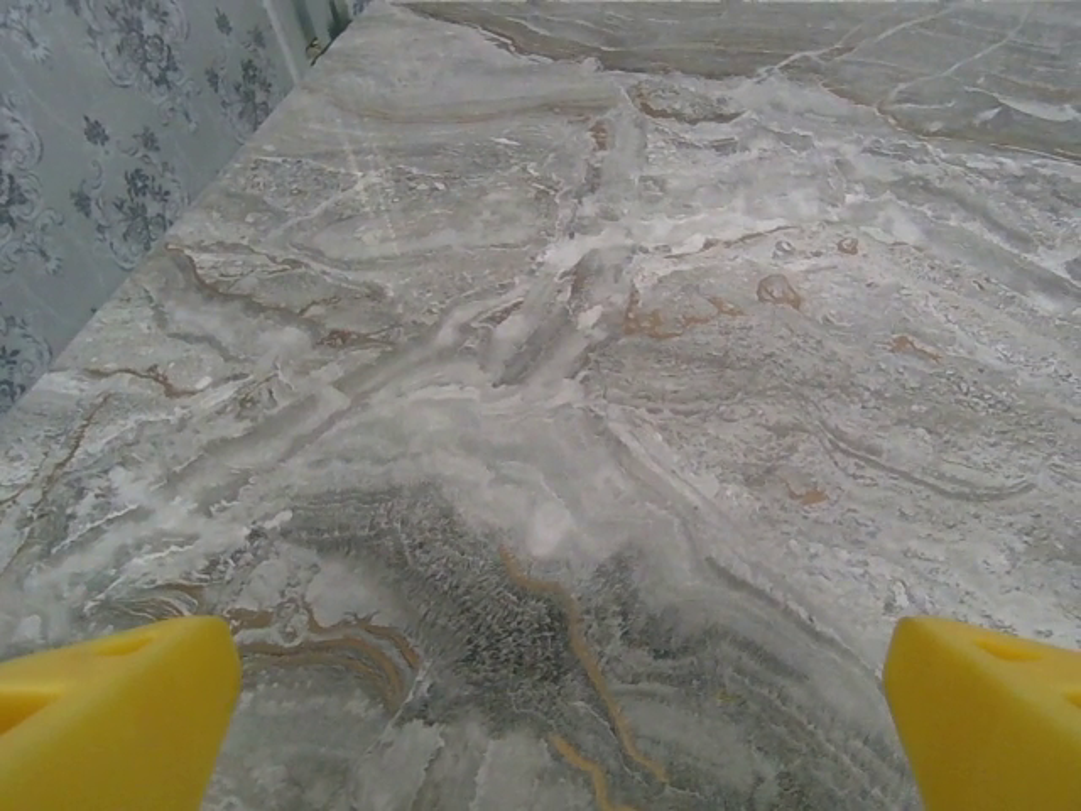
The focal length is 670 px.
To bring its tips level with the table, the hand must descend 5.7 cm.
